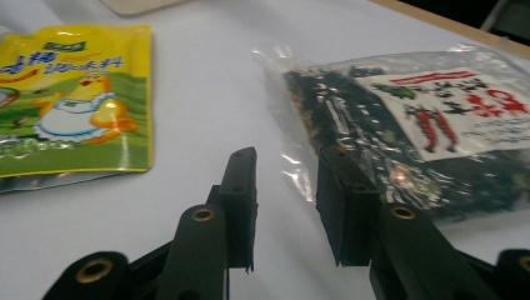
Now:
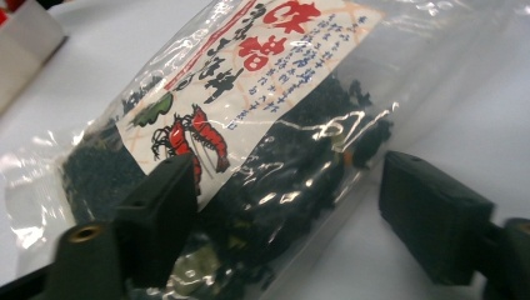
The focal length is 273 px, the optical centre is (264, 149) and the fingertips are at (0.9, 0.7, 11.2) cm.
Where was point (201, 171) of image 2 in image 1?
[436, 143]
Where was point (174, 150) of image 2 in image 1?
[421, 123]
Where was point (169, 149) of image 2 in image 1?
[418, 120]
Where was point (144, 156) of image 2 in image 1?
[396, 112]
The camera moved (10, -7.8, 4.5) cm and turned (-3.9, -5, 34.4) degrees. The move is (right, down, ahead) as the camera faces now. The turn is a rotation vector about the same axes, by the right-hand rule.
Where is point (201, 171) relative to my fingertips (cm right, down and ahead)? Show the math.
In image 1: (436, 143)
Lens distortion: small
Corrected for the turn = (436, 143) rotated by (3.9, 5, -34.4) degrees = (431, 14)
Shift in x = 431 - 201 = 230 px
Pixels from centre = 431 - 264 = 167 px
Depth = (focal length * move right - pixels from centre * move ahead) / shift = (273 * 10 - 167 * 4.5) / 230 = (2730 - 751.5) / 230 = 1978.5 / 230 = 8.6 cm
Right of the camera = (x - centre x) * depth / focal length = (201 - 264) * 8.6 / 273 = -2.0 cm
Down from the camera = (y - centre y) * depth / focal length = (171 - 149) * 8.6 / 273 = 0.7 cm
From the fingertips = (right, down, depth) - fingertips = (-2.0, 0.7, 8.6) - (0.9, 0.7, 11.2) = (-2.9, 0.0, -2.6) cm
If I closed now, would that point be between the fingertips? maybe
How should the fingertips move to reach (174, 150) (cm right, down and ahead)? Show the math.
In image 1: (421, 123)
Lens distortion: small
Corrected for the turn = (421, 123) rotated by (3.9, 5, -34.4) degrees = (405, 5)
Shift in x = 405 - 174 = 231 px
Pixels from centre = 405 - 264 = 141 px
Depth = (focal length * move right - pixels from centre * move ahead) / shift = (273 * 10 - 141 * 4.5) / 231 = (2730 - 634.5) / 231 = 2095.5 / 231 = 9.1 cm
Right of the camera = (x - centre x) * depth / focal length = (174 - 264) * 9.1 / 273 = -3.0 cm
Down from the camera = (y - centre y) * depth / focal length = (150 - 149) * 9.1 / 273 = 0.0 cm
From the fingertips = (right, down, depth) - fingertips = (-3.0, 0.0, 9.1) - (0.9, 0.7, 11.2) = (-3.9, -0.7, -2.1) cm
If I closed now, would that point be between the fingertips? maybe
